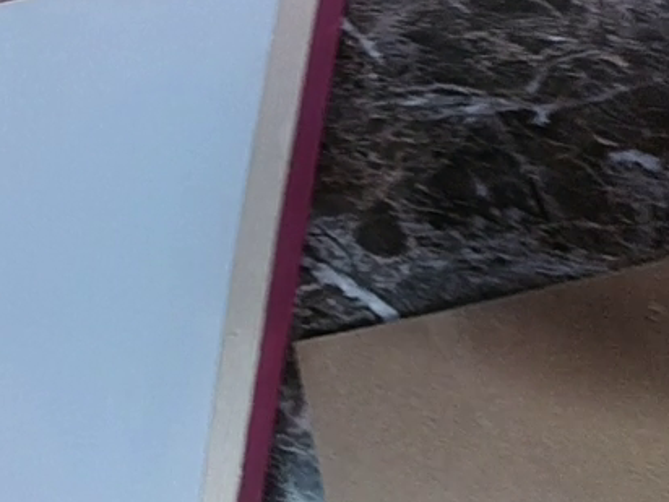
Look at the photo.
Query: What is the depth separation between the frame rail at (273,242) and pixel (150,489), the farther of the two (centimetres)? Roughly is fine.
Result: 3 centimetres
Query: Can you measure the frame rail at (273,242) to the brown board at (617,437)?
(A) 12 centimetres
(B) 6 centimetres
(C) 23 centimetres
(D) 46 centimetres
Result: (A)
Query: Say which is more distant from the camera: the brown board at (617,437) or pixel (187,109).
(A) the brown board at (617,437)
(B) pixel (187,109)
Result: (B)
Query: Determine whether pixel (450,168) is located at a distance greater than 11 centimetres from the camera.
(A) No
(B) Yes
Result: (B)
